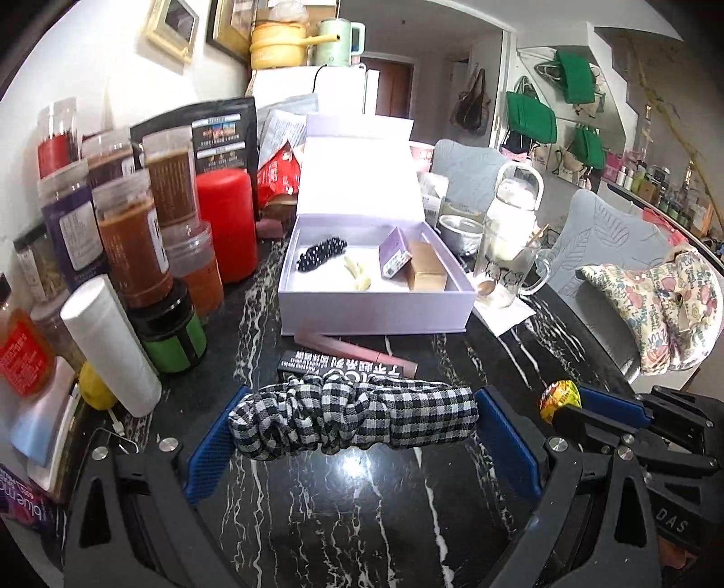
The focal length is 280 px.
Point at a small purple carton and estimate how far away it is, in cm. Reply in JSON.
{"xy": [396, 253], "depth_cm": 39.1}
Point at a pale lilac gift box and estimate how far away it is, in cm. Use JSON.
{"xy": [358, 187], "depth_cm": 46.6}
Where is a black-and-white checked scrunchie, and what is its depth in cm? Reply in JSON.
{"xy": [335, 413], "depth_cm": 8.3}
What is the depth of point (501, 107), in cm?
143.1
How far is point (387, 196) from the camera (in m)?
0.47
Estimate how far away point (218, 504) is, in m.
0.15
